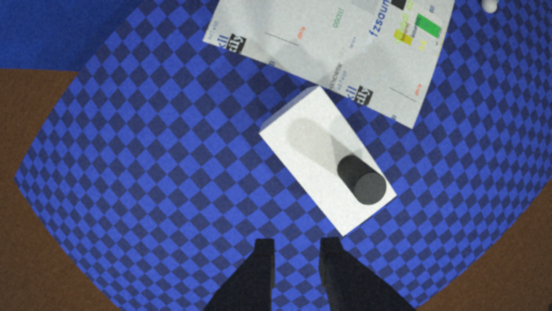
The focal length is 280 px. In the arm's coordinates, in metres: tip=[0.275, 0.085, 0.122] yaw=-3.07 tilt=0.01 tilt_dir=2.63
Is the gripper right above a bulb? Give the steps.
Bulb: pixel (489, 5)
Going straight down, the gripper lands at: (283, 158)
Error right in the image ≈ 0.311 m
Error up in the image ≈ 0.231 m
Image right, in the arm's axes = (cos(yaw), sin(yaw)) = (cos(-3.07), sin(-3.07)) = (-0.997, -0.072)
Image up, in the arm's axes = (-sin(yaw), cos(yaw)) = (0.072, -0.997)
Move = error right × image right + error up × image up = 0.311 × (-0.997, -0.072) + 0.231 × (0.072, -0.997) = (-0.293, -0.253) m
Goal = tip + move = (0.275, 0.085) + (-0.293, -0.253) = (-0.018, -0.168) m
Distance to move = √((-0.293)² + (-0.253)²) = 0.387 m
Lined up (within 0.02 m)? 0.387 ≥ 0.02, so no
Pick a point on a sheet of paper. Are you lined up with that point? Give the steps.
Sheet of paper: pixel (343, 45)
Going straight down, the gripper lands at: (283, 158)
Error right in the image ≈ 0.077 m
Error up in the image ≈ 0.143 m
Image right, in the arm's axes = (cos(yaw), sin(yaw)) = (cos(-3.07), sin(-3.07)) = (-0.997, -0.072)
Image up, in the arm's axes = (-sin(yaw), cos(yaw)) = (0.072, -0.997)
Move = error right × image right + error up × image up = 0.077 × (-0.997, -0.072) + 0.143 × (0.072, -0.997) = (-0.066, -0.148) m
Goal = tip + move = (0.275, 0.085) + (-0.066, -0.148) = (0.209, -0.063) m
Distance to move = √((-0.066)² + (-0.148)²) = 0.162 m
Lined up (within 0.02 m)? 0.162 ≥ 0.02, so no
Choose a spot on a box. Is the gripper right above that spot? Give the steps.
Box: pixel (319, 155)
Going straight down, the gripper lands at: (283, 158)
Error right in the image ≈ 0.031 m
Error up in the image ≈ 0.024 m
Image right, in the arm's axes = (cos(yaw), sin(yaw)) = (cos(-3.07), sin(-3.07)) = (-0.997, -0.072)
Image up, in the arm's axes = (-sin(yaw), cos(yaw)) = (0.072, -0.997)
Move = error right × image right + error up × image up = 0.031 × (-0.997, -0.072) + 0.024 × (0.072, -0.997) = (-0.029, -0.026) m
Goal = tip + move = (0.275, 0.085) + (-0.029, -0.026) = (0.246, 0.059) m
Distance to move = √((-0.029)² + (-0.026)²) = 0.039 m
Lined up (within 0.02 m)? 0.039 ≥ 0.02, so no
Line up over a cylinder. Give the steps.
Cylinder: pixel (361, 180)
Going straight down, the gripper lands at: (283, 158)
Error right in the image ≈ 0.052 m
Error up in the image ≈ 0.018 m, after correcting for the viewing angle (in raw pixels, the point is below the landing spot)
Image right, in the arm's axes = (cos(yaw), sin(yaw)) = (cos(-3.07), sin(-3.07)) = (-0.997, -0.072)
Image up, in the arm's axes = (-sin(yaw), cos(yaw)) = (0.072, -0.997)
Move = error right × image right + error up × image up = 0.052 × (-0.997, -0.072) + 0.018 × (0.072, -0.997) = (-0.051, -0.022) m
Goal = tip + move = (0.275, 0.085) + (-0.051, -0.022) = (0.224, 0.063) m
Distance to move = √((-0.051)² + (-0.022)²) = 0.056 m
Lined up to begin with (within 0.02 m)? 0.056 ≥ 0.02, so no
